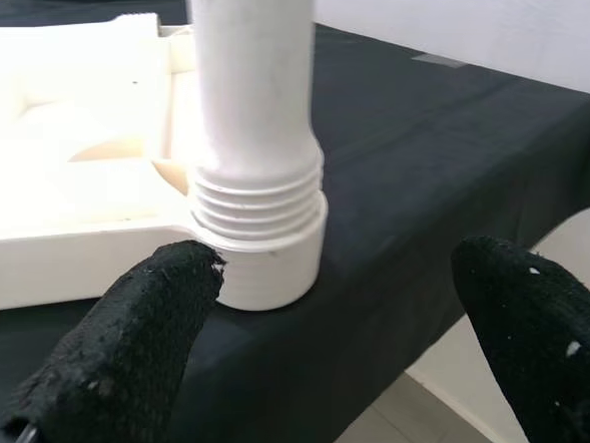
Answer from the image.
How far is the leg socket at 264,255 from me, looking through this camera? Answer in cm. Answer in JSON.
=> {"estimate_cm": 16.4}
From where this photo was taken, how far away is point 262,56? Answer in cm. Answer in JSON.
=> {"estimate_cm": 13.1}
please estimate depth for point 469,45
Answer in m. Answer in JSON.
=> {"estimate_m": 0.513}
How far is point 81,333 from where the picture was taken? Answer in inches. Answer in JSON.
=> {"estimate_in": 2.5}
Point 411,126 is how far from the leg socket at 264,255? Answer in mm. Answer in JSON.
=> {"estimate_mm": 240}
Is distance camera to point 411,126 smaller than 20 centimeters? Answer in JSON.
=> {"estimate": false}
